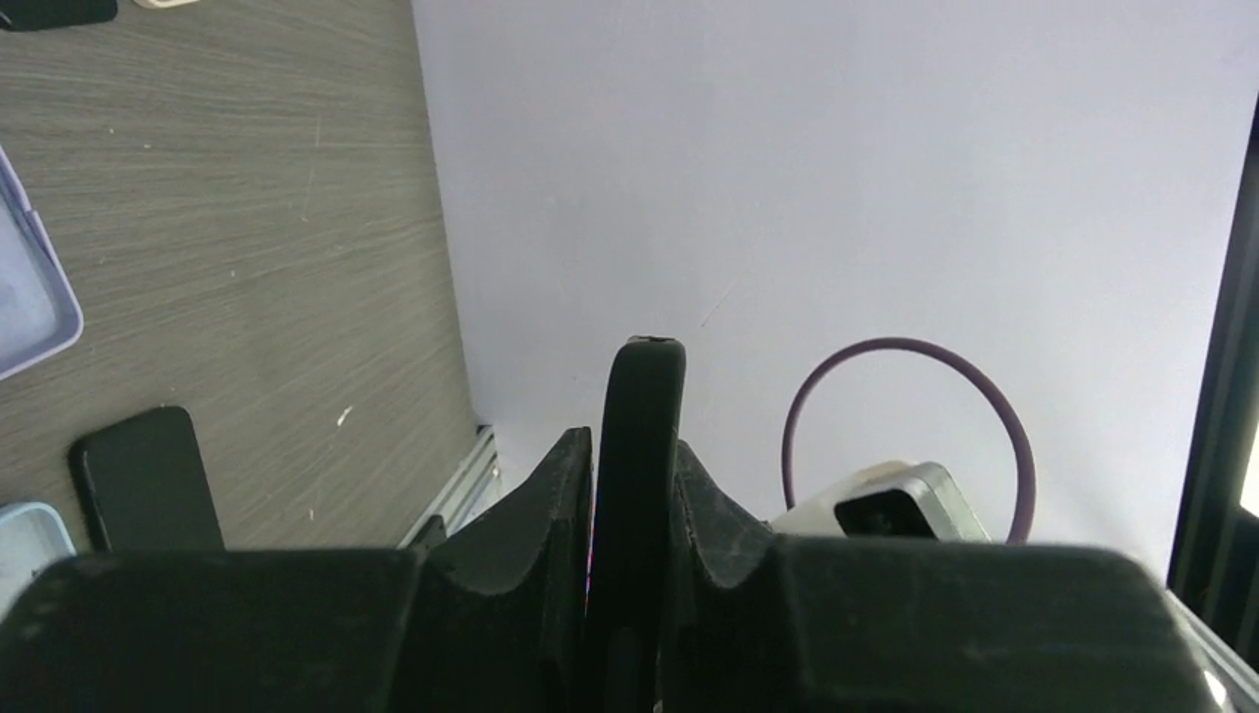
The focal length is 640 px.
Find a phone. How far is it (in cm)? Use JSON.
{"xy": [137, 468], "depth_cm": 34.5}
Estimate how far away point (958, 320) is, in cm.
79.9
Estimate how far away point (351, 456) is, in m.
0.561
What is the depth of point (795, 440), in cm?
86.6
